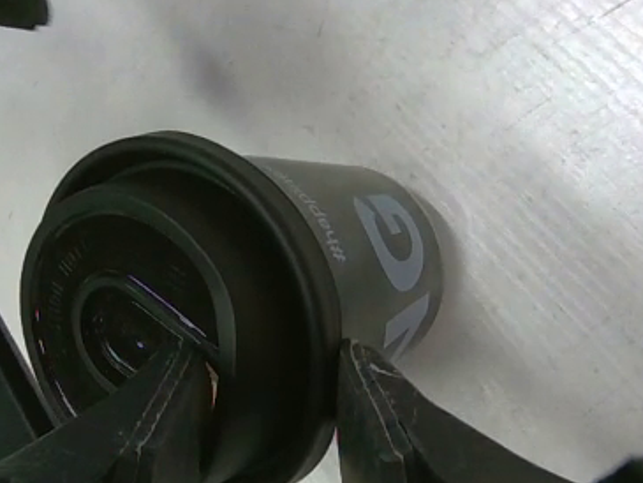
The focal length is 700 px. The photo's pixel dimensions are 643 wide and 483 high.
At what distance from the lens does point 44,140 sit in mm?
324

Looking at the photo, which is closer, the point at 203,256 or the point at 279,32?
the point at 203,256

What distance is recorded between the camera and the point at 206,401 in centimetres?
13.4

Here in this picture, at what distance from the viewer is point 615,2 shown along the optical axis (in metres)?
0.202

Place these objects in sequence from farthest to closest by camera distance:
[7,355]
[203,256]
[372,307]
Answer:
[7,355] → [372,307] → [203,256]

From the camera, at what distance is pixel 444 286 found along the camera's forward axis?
228 mm

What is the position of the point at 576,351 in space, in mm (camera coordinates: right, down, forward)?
(75, 33, 209)

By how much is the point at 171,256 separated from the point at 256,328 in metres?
0.024

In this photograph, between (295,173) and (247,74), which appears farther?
(247,74)

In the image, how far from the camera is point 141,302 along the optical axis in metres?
0.146

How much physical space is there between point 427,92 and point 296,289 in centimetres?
11.6

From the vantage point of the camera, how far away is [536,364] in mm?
215

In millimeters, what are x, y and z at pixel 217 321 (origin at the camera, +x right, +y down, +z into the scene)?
(-20, 15, 132)

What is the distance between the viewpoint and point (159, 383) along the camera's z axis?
0.375 feet

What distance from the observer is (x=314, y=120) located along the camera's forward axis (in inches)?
9.89

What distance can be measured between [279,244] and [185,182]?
0.084 feet

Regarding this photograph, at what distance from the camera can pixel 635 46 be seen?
20.0 cm

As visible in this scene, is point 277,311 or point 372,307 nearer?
point 277,311

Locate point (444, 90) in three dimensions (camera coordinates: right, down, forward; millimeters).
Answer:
(39, -49, 227)

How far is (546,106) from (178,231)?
129mm

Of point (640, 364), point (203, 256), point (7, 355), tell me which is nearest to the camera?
point (203, 256)

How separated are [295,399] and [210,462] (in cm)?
2.1

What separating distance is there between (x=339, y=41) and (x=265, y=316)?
14.1 centimetres
